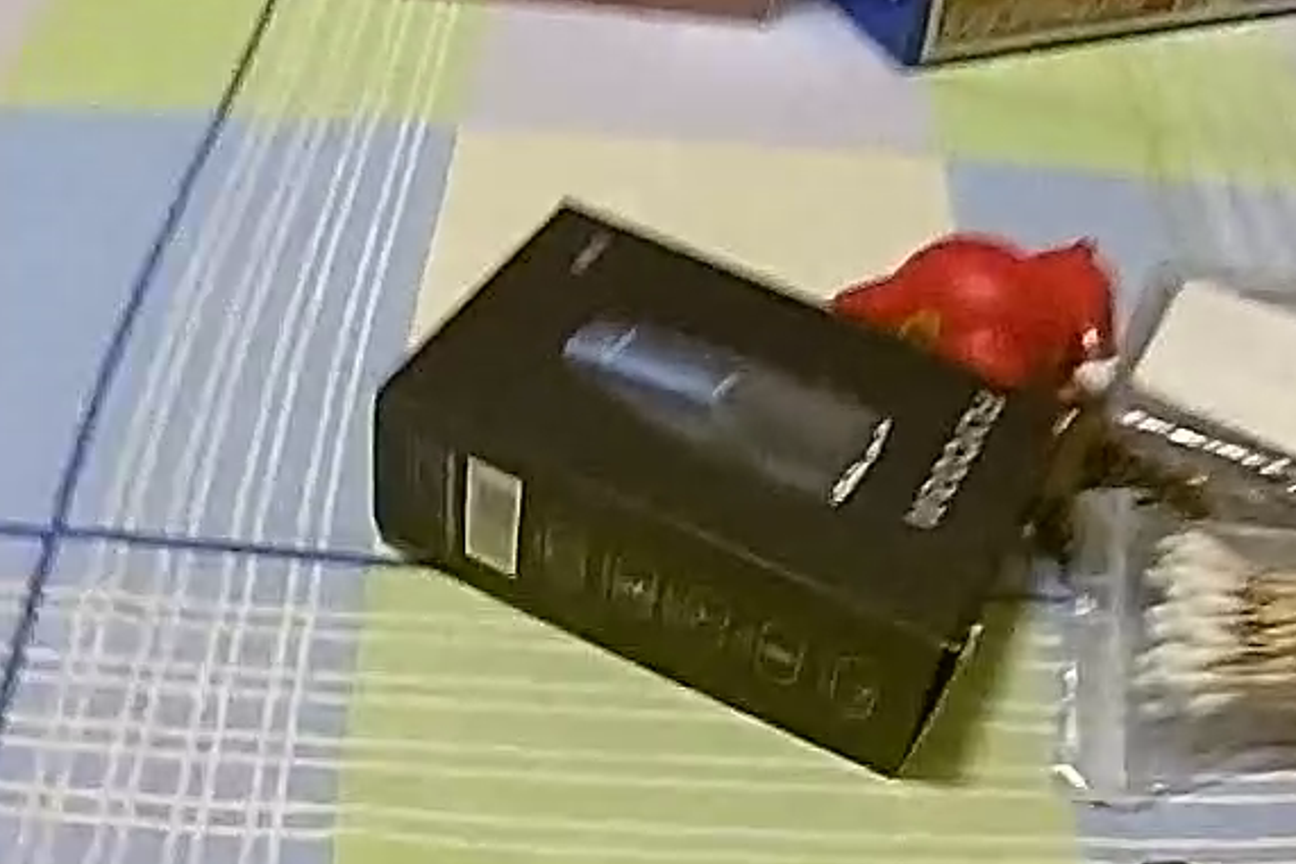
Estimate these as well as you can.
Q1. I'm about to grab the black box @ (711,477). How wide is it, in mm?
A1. 86 millimetres

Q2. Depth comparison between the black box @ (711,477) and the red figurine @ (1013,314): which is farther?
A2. The red figurine

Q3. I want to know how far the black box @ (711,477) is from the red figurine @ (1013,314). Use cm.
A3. 9.9 centimetres

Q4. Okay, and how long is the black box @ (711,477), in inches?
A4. 5.0 inches

